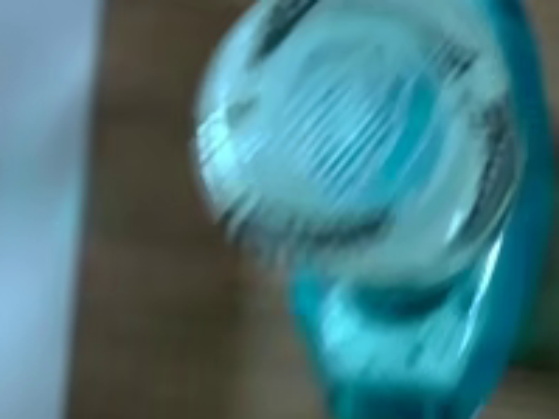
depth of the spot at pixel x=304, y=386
26.5 centimetres.

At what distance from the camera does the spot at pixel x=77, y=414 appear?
28.3 centimetres.

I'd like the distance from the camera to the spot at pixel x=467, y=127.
11.4 centimetres.

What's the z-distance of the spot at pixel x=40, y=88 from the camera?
26.0 centimetres.

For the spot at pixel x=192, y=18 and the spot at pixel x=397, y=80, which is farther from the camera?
The spot at pixel x=192, y=18.

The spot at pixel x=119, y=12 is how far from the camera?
29.1 centimetres.

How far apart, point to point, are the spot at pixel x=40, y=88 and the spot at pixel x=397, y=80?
16.8 centimetres.

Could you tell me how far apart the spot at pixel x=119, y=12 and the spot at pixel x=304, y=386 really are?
12.7 centimetres.

